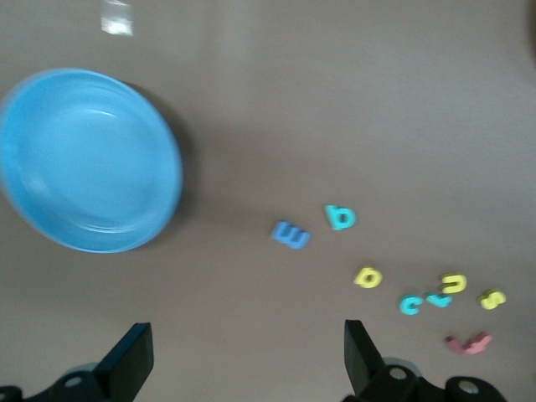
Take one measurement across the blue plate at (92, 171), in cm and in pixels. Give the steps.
Real size ≈ 19.8 cm
Edge pixels: (90, 71), (90, 251)
Apparent size = 251 - 71 = 180 px
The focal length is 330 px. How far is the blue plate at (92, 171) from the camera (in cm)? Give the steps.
Distance = focal length * real size / apparent size = 330 * 19.8 / 180 = 36.3 cm
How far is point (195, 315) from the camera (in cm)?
42.2
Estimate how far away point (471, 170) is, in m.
0.353
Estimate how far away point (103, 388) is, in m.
0.107
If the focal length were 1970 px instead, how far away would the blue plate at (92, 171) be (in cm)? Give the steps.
Distance = focal length * real size / apparent size = 1970 * 19.8 / 180 = 216.7 cm
